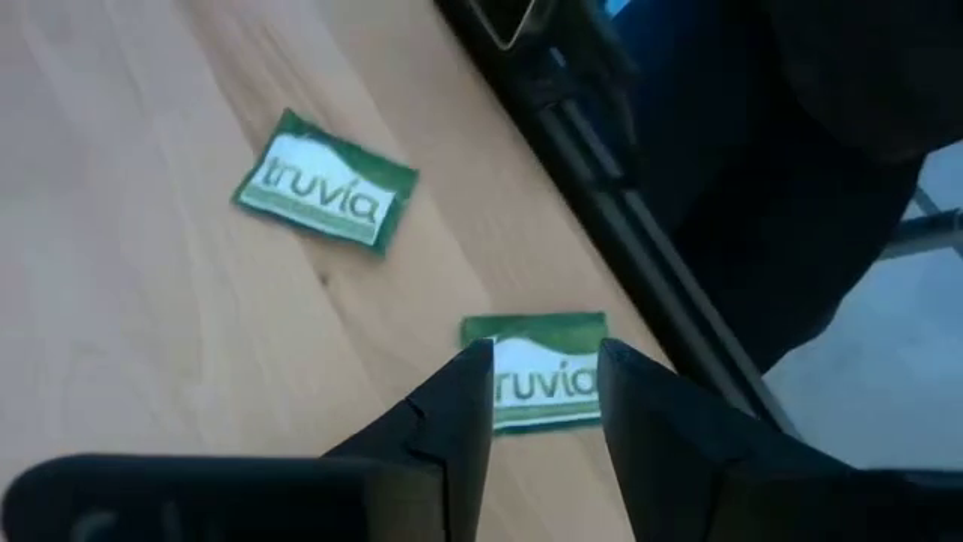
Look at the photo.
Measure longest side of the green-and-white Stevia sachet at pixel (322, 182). About 2.0 inches
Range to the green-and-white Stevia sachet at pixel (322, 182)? About 6.5 inches
